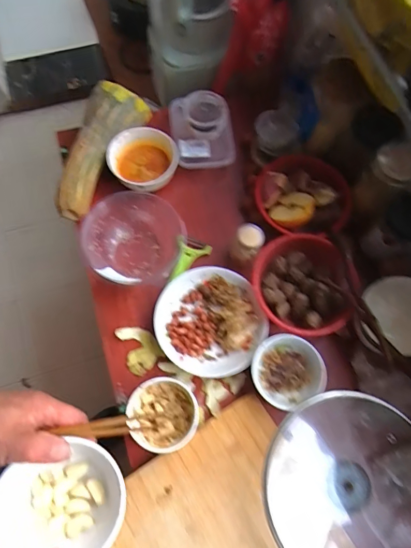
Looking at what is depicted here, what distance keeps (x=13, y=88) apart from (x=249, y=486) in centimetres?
193.8

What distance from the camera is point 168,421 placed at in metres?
0.607

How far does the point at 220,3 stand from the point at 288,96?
10.12 inches

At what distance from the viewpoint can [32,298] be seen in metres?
1.785

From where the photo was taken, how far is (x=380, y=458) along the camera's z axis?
0.602m

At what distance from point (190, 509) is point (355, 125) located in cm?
70.7

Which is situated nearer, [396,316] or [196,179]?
[396,316]

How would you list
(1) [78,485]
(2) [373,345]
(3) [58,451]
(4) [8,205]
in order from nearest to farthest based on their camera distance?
(3) [58,451] < (1) [78,485] < (2) [373,345] < (4) [8,205]

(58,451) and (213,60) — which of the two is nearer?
(58,451)

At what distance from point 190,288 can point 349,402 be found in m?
0.332

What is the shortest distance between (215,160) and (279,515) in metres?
0.625

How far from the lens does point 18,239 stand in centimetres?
165.8

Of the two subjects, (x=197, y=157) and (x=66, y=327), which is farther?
(x=66, y=327)

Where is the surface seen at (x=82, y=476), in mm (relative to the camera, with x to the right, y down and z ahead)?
(-121, 200, 376)

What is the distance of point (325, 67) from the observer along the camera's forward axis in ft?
2.365

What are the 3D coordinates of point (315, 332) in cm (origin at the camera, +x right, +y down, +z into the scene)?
(18.3, 9.7, 63.3)

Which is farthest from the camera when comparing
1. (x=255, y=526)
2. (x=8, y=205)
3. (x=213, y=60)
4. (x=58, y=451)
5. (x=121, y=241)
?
(x=8, y=205)

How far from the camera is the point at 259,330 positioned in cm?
65.2

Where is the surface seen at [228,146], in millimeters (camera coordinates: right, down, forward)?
(46, -257, 769)

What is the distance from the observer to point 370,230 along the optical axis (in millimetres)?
716

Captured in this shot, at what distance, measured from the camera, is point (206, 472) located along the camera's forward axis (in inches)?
23.00

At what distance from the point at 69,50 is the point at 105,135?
1.517 metres

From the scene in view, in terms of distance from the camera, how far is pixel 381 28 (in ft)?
1.804
